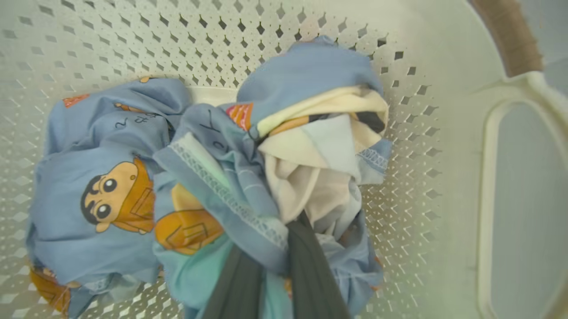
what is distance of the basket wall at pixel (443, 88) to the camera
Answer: 0.105 meters
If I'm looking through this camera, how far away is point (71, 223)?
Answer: 0.125 meters
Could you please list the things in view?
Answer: There are blue clothes with cartoon prints, some pale fabric, a white perforated laundry basket and dark gripper fingers.
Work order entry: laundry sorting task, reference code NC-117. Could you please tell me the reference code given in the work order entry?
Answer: The reference code is NC-117.
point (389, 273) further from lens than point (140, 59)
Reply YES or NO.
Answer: NO
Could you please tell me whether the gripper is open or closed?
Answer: Closed or nearly closed
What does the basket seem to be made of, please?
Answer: The basket seems to be made of plastic.
